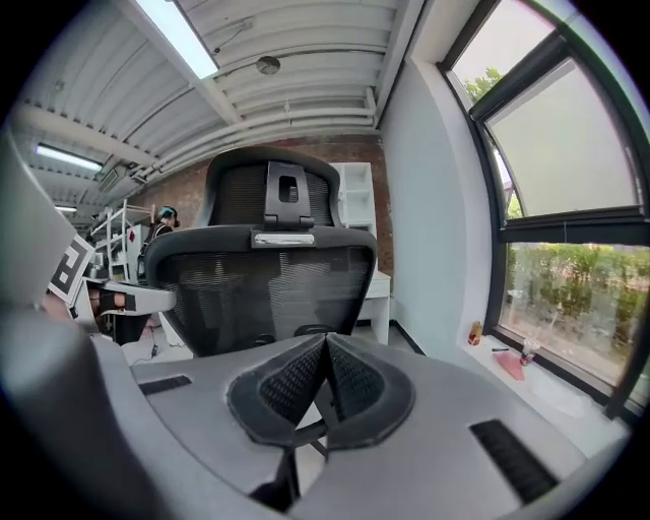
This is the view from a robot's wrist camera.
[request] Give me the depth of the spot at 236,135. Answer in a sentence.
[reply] The depth is 151.9cm.
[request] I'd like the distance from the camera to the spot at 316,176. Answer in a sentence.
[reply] It's about 30.5cm away.
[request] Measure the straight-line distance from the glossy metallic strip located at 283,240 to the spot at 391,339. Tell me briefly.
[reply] Around 175.6cm.
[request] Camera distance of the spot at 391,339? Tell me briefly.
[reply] Roughly 150.7cm from the viewpoint.
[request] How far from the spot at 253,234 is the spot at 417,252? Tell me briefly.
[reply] Straight line: 140.5cm.
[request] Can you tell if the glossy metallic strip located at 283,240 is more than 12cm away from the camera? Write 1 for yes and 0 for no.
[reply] 1
